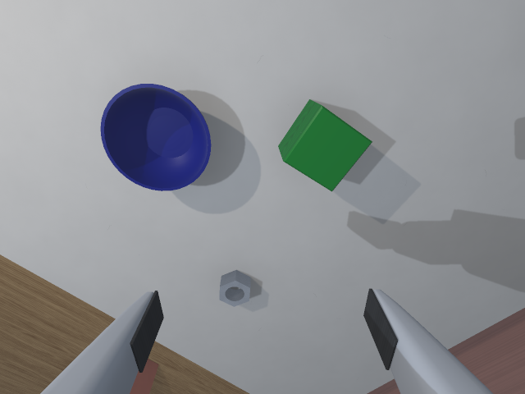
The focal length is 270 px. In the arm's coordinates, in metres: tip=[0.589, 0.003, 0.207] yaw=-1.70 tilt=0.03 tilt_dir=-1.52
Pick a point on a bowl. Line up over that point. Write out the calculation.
Bowl: at (156, 137)
Spot straight below the gripper: (257, 171)
Gap right in the picture ~ -0.102 m
Gap up in the picture ~ 0.040 m
Picture right, in the arm's axes = (cos(yaw), sin(yaw)) = (cos(-1.70), sin(-1.70)) = (-0.129, -0.992)
Picture up, in the arm's axes = (-sin(yaw), cos(yaw)) = (0.992, -0.129)
Move = gap right * picture right + gap up * picture up = -0.102 * (-0.129, -0.992) + 0.040 * (0.992, -0.129) = (0.053, 0.096) m
Target = tip + move = (0.589, 0.003) + (0.053, 0.096) = (0.642, 0.099) m
Length of the move = sqrt(0.053**2 + 0.096**2) = 0.110 m
Lined up before the move (within 0.02 m)? 0.110 >= 0.02, so no
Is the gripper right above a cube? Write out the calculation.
Cube: at (322, 145)
Spot straight below the gripper: (257, 171)
Gap right in the picture ~ 0.055 m
Gap up in the picture ~ 0.042 m
Picture right, in the arm's axes = (cos(yaw), sin(yaw)) = (cos(-1.70), sin(-1.70)) = (-0.129, -0.992)
Picture up, in the arm's axes = (-sin(yaw), cos(yaw)) = (0.992, -0.129)
Move = gap right * picture right + gap up * picture up = 0.055 * (-0.129, -0.992) + 0.042 * (0.992, -0.129) = (0.035, -0.060) m
Target = tip + move = (0.589, 0.003) + (0.035, -0.060) = (0.624, -0.057) m
Length of the move = sqrt(0.035**2 + (-0.060)**2) = 0.069 m
Lined up (within 0.02 m)? 0.069 >= 0.02, so no
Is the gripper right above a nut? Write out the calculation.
Nut: at (232, 294)
Spot straight below the gripper: (257, 171)
Gap right in the picture ~ -0.036 m
Gap up in the picture ~ -0.168 m
Picture right, in the arm's axes = (cos(yaw), sin(yaw)) = (cos(-1.70), sin(-1.70)) = (-0.129, -0.992)
Picture up, in the arm's axes = (-sin(yaw), cos(yaw)) = (0.992, -0.129)
Move = gap right * picture right + gap up * picture up = -0.036 * (-0.129, -0.992) + (-0.168) * (0.992, -0.129) = (-0.162, 0.057) m
Target = tip + move = (0.589, 0.003) + (-0.162, 0.057) = (0.427, 0.060) m
Length of the move = sqrt((-0.162)**2 + 0.057**2) = 0.172 m
Lined up (within 0.02 m)? 0.172 >= 0.02, so no
